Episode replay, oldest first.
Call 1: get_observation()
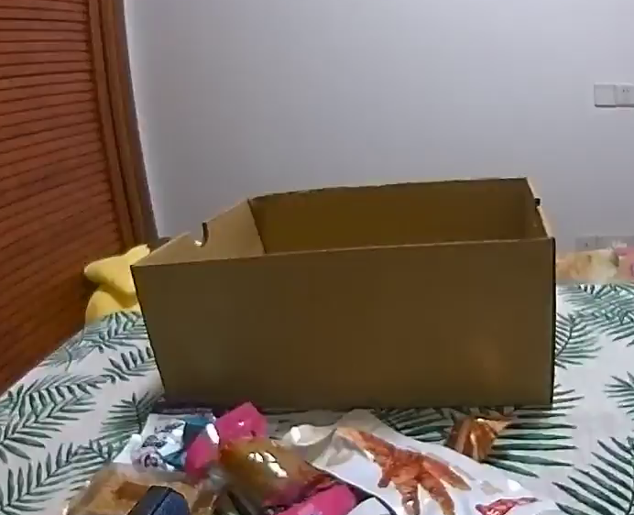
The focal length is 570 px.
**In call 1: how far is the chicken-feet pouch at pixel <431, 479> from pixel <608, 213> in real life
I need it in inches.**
82.4 inches

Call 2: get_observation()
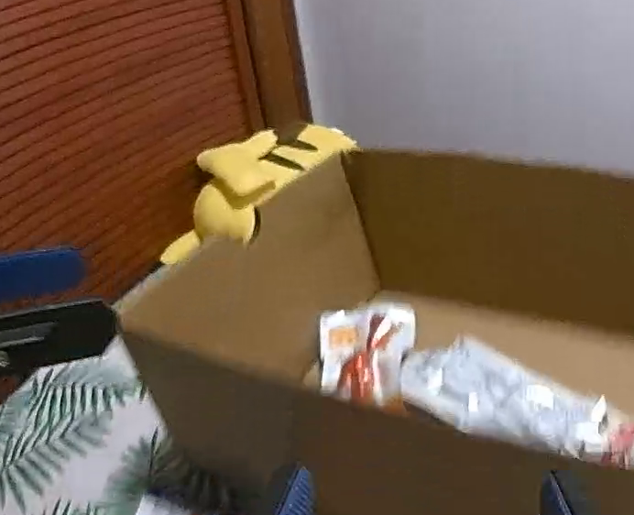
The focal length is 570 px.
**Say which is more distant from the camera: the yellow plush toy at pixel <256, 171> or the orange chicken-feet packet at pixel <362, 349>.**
the yellow plush toy

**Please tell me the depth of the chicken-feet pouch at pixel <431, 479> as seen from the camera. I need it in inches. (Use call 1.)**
10.9 inches

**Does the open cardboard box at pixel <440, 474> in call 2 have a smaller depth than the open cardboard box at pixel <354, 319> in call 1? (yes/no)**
yes

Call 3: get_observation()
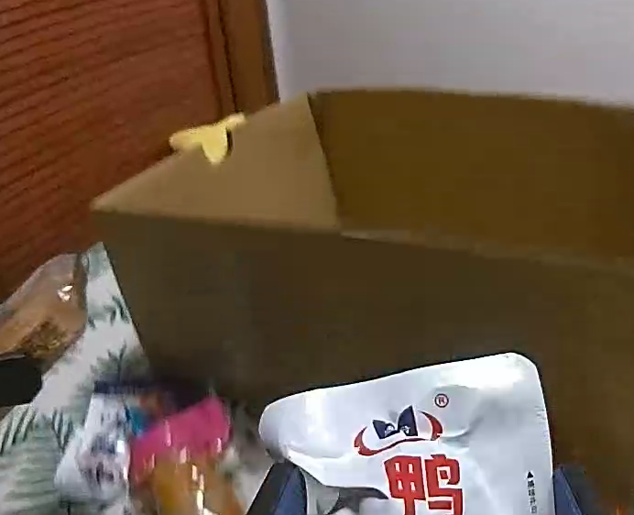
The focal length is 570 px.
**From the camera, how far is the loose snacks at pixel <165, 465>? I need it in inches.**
9.4 inches

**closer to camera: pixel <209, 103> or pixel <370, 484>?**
pixel <370, 484>

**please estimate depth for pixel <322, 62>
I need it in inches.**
88.0 inches

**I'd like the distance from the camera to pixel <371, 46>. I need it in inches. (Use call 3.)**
82.8 inches

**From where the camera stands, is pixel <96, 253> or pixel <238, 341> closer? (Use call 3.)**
pixel <238, 341>

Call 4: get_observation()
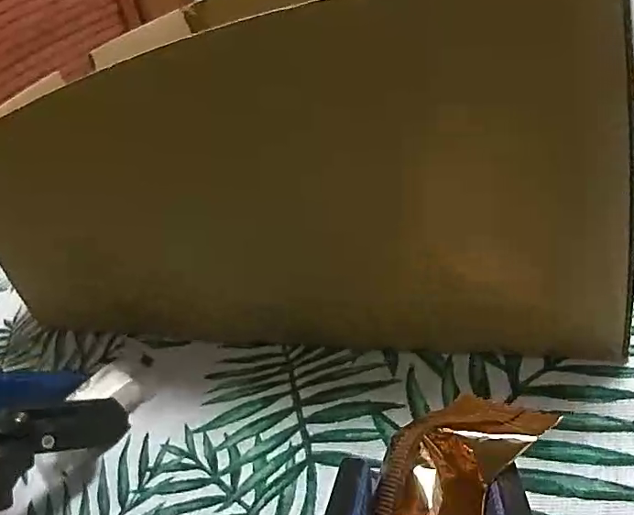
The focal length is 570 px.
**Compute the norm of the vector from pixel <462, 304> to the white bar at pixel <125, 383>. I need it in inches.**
5.5 inches

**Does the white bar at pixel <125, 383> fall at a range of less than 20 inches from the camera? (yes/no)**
yes

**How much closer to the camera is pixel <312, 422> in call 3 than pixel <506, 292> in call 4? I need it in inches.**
1.6 inches

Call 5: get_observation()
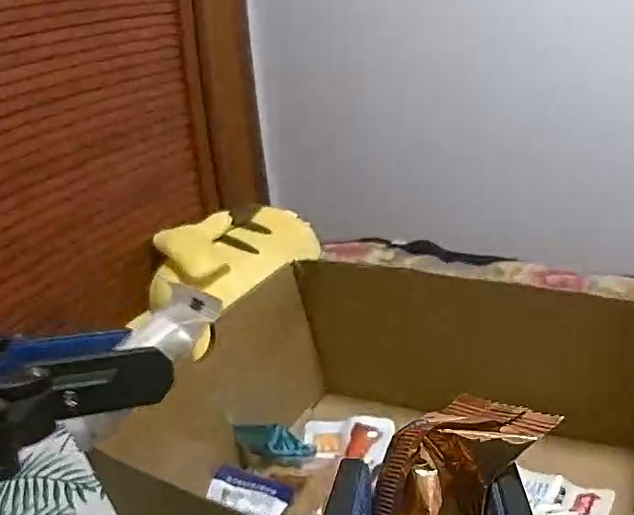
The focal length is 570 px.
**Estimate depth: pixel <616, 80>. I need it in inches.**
64.1 inches

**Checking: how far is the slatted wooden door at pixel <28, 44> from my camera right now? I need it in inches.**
32.5 inches

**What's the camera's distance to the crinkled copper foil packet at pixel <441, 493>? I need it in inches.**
4.1 inches

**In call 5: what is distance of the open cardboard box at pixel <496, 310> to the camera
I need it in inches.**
15.0 inches

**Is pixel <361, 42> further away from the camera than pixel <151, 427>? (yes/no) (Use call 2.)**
yes

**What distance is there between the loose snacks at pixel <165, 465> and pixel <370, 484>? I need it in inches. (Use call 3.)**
6.4 inches

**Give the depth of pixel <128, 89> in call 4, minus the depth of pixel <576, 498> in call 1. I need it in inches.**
-4.0 inches

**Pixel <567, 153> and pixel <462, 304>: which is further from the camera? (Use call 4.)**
pixel <462, 304>

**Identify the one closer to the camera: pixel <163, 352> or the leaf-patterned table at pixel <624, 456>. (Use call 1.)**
the leaf-patterned table at pixel <624, 456>

